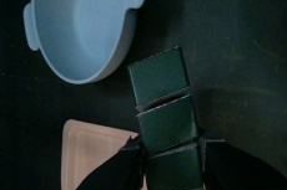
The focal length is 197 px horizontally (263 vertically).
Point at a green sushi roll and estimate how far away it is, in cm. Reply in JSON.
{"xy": [166, 132], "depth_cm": 12.0}
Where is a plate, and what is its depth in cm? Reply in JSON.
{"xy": [100, 144], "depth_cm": 24.2}
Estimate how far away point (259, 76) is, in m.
0.180
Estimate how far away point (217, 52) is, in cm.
19.0
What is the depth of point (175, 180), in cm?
11.9
